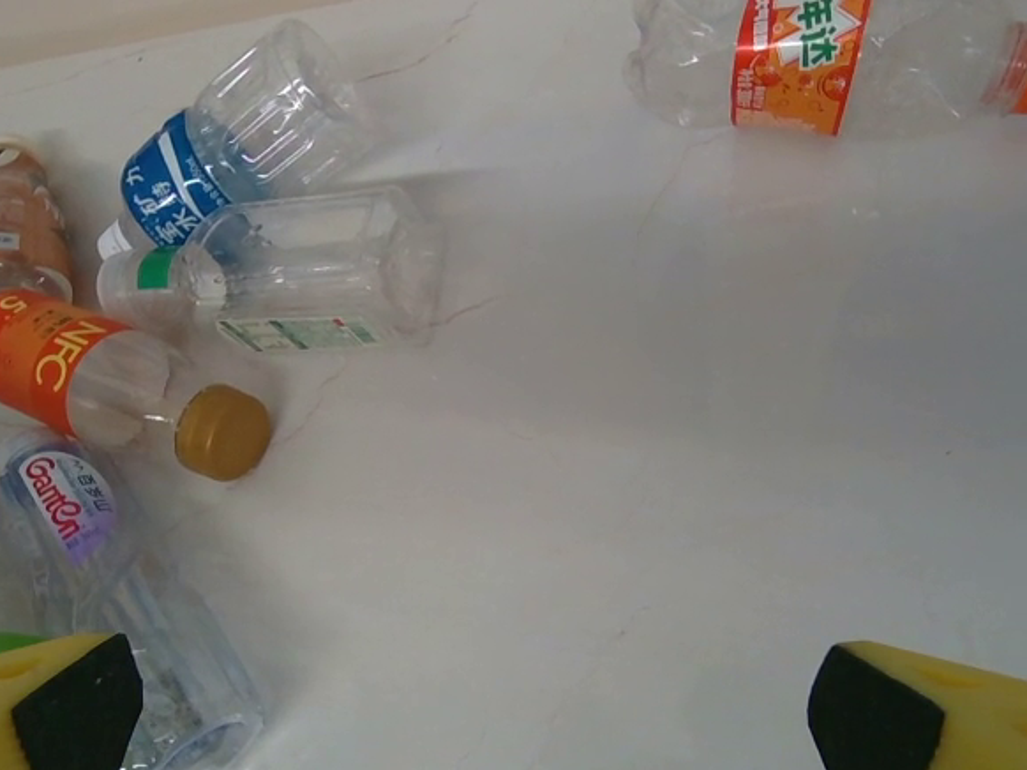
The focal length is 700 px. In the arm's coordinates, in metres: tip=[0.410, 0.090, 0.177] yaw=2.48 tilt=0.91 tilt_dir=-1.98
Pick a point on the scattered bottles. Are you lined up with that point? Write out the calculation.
Scattered bottles: at (82, 371)
Where the gripper would land if it went straight down: (614, 703)
Error right in the picture ≈ -0.210 m
Error up in the picture ≈ 0.131 m
Picture right, in the arm's axes = (cos(yaw), sin(yaw)) = (cos(2.48), sin(2.48)) = (-0.789, 0.614)
Picture up, in the arm's axes = (-sin(yaw), cos(yaw)) = (-0.614, -0.789)
Move = error right × picture right + error up × picture up = -0.210 × (-0.789, 0.614) + 0.131 × (-0.614, -0.789) = (0.085, -0.232) m
Goal = tip + move = (0.410, 0.090) + (0.085, -0.232) = (0.495, -0.142) m
Length of the move = √(0.085² + (-0.232)²) = 0.247 m
Lined up (within 0.02 m)? 0.247 ≥ 0.02, so no
